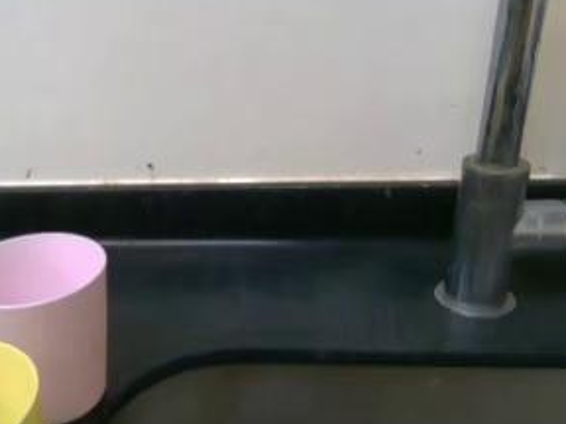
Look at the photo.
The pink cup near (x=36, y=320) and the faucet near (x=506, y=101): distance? 270 mm
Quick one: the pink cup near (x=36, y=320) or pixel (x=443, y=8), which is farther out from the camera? pixel (x=443, y=8)
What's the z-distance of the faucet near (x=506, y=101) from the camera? 371 mm
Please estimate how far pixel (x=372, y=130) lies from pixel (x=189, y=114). 130 mm
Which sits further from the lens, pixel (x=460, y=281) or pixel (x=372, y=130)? pixel (x=372, y=130)
